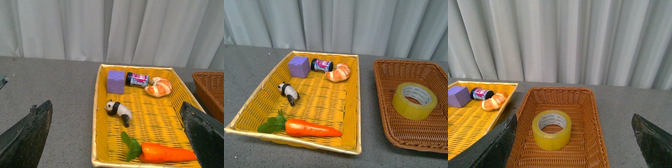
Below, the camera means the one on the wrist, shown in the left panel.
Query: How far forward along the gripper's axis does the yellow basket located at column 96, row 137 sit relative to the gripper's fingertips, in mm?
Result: about 133 mm
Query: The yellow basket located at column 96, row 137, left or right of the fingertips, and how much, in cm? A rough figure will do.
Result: 2 cm left
